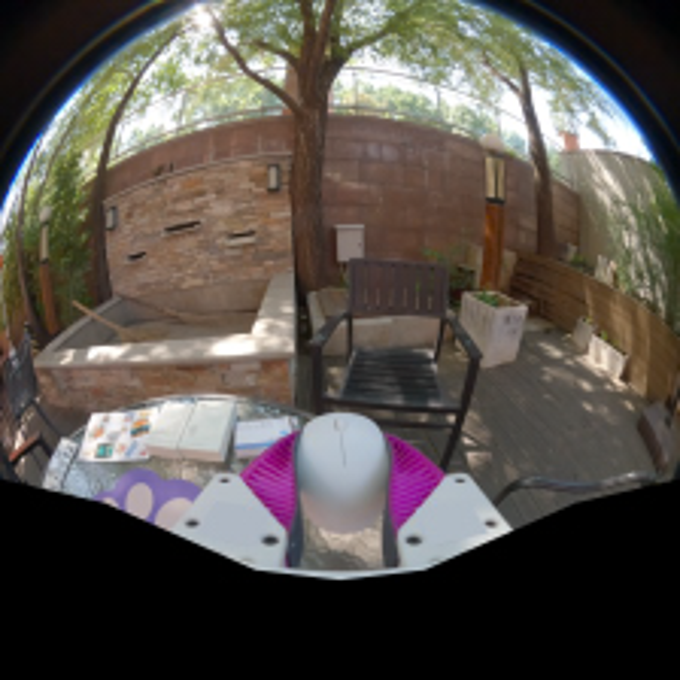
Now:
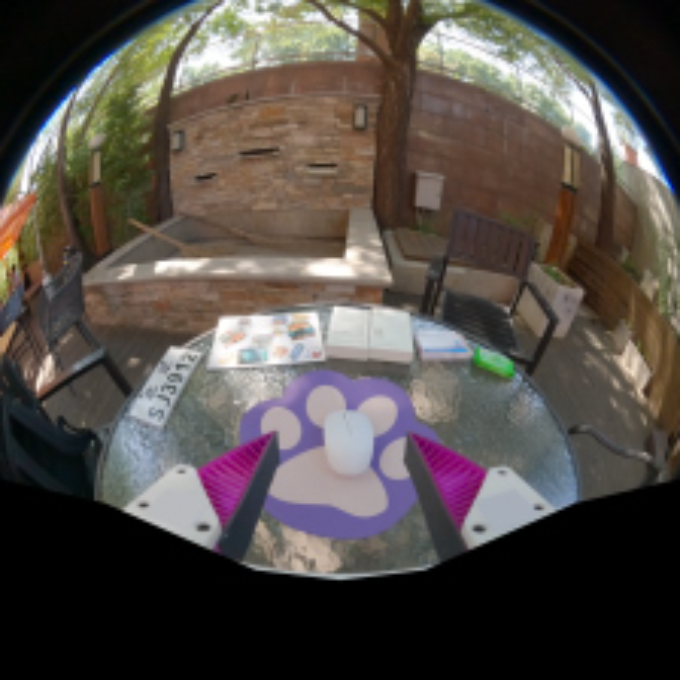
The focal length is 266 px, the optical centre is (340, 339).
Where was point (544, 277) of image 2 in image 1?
[479, 305]
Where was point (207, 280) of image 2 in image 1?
[128, 367]
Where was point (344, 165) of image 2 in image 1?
[262, 231]
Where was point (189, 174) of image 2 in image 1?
[123, 253]
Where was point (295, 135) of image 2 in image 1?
[214, 205]
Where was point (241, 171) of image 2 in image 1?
[167, 248]
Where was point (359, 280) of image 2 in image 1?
[261, 355]
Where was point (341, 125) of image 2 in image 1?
[256, 190]
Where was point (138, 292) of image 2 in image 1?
[77, 378]
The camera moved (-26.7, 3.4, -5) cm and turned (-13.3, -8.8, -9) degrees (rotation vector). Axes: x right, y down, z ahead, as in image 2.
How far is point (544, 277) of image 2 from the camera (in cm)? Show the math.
Same point in image 1: (479, 305)
Lens distortion: too large to triangulate
Estimated depth ≈ 165.5 cm
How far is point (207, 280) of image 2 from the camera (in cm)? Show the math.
Same point in image 1: (128, 367)
Lens distortion: too large to triangulate
Estimated depth ≈ 136.5 cm
